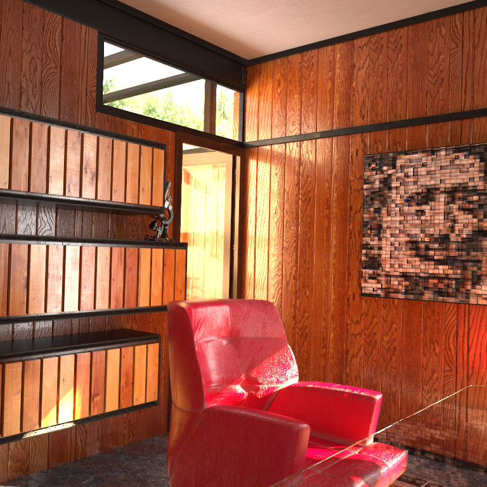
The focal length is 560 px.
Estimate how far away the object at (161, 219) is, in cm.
324.0
